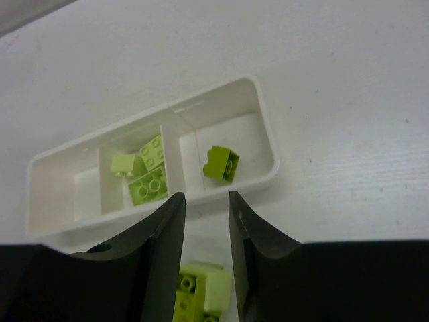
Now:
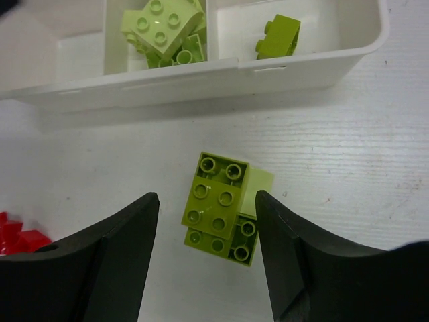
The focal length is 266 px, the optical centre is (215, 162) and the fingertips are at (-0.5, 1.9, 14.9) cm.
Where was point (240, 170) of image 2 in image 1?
[193, 281]
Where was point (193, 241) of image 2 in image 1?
out of view
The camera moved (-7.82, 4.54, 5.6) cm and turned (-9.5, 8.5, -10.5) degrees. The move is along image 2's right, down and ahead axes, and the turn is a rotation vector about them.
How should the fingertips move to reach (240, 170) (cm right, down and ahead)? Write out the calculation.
Match in image 1: (193, 281)
Lens distortion: small
Without the rotation = (193, 281) rotated by (9.5, -8.5, 10.5) degrees = (138, 225)
Parallax in x = 138 − 240 = -102 px
Pixels from centre = 138 − 215 = -77 px
Depth = (focal length × move right − pixels from centre × move ahead) / parallax = (266 × (-7.82) − (-77) × 5.6) / (-102) = (-2080.12 − (-431.2)) / (-102) = -1648.92 / (-102) = 16.2 cm
Right of the camera = (x − centre x) × depth / focal length = (240 − 215) × 16.2 / 266 = 1.5 cm
Down from the camera = (y − centre y) × depth / focal length = (170 − 162) × 16.2 / 266 = 0.5 cm
Offset = (right, down, depth) − fingertips = (1.5, 0.5, 16.2) − (-0.5, 1.9, 14.9) = (2.0, -1.4, 1.3) cm
Is that point where the fingertips would close? no
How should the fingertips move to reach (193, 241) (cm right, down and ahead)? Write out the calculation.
Match in image 1: out of view, so can't triangulate
Depth ≈ 17.7 cm
Right of the camera = (x − centre x) × depth / focal length = (193 − 215) × 17.7 / 266 = -1.5 cm
Down from the camera = (y − centre y) × depth / focal length = (241 − 162) × 17.7 / 266 = 5.3 cm
Offset = (right, down, depth) − fingertips = (-1.5, 5.3, 17.7) − (-0.5, 1.9, 14.9) = (-1.0, 3.4, 2.8) cm
Is that point where the fingertips would close? no
